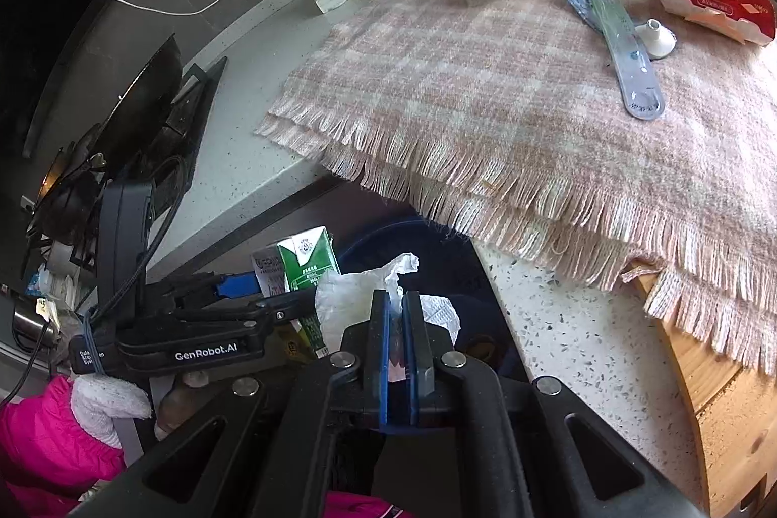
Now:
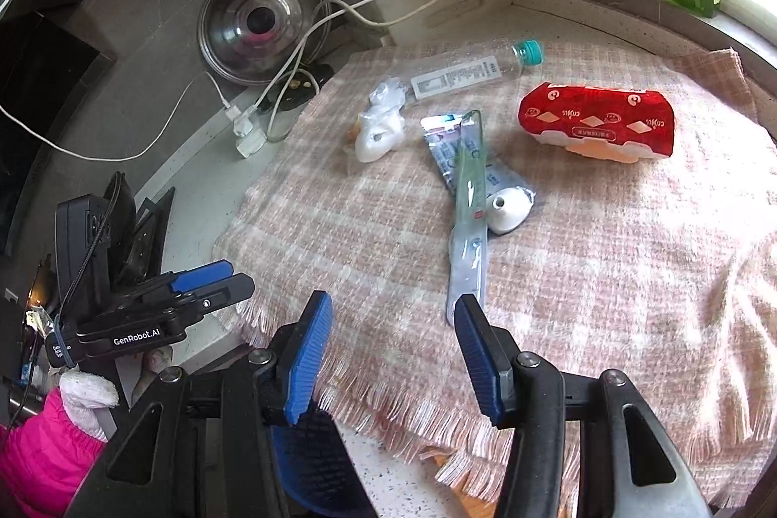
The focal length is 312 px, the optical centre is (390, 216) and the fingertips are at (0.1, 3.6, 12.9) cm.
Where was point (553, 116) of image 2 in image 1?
out of view
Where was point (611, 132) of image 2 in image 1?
[729, 6]
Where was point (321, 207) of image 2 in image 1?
[439, 28]
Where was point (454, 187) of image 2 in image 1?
[593, 22]
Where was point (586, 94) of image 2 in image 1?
out of view
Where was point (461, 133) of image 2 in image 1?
out of view
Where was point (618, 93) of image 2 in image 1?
out of view
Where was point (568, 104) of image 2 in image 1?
out of view
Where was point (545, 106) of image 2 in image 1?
out of view
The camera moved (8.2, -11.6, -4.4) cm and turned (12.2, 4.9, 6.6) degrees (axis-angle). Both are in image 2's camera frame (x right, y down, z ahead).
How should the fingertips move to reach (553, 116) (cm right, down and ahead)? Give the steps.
Same point in image 1: out of view, so can't triangulate
Estimated depth: about 21.5 cm
Right of the camera: about 13.1 cm
Down from the camera: about -8.0 cm
Offset = (right, down, depth) - fingertips = (13.1, -8.0, 21.5) - (0.1, 3.6, 12.9) = (13.0, -11.6, 8.6) cm
Between the fingers? no
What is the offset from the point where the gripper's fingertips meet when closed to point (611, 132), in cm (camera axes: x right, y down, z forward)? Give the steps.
Same point in image 1: (729, 6)
Lens distortion: too large to triangulate
Estimated depth: about 18.4 cm
Right of the camera: about 16.6 cm
Down from the camera: about -6.3 cm
Offset = (right, down, depth) - fingertips = (16.6, -6.3, 18.4) - (0.1, 3.6, 12.9) = (16.5, -9.9, 5.5) cm
Between the fingers? no
